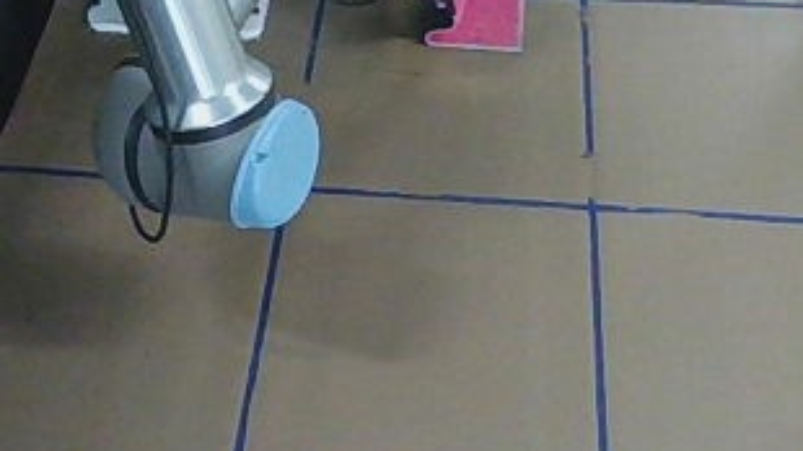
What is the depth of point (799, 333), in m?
1.128
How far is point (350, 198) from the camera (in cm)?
124.1
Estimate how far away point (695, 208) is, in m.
1.238
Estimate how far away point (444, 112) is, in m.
1.331
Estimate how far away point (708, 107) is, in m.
1.336
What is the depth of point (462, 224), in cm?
122.0
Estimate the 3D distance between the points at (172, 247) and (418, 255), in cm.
30.8
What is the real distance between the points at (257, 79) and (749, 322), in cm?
66.9
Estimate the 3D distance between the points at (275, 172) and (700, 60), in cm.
80.3
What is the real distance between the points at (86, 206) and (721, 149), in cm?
84.3
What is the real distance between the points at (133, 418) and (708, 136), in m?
0.825
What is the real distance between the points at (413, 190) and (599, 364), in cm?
33.0
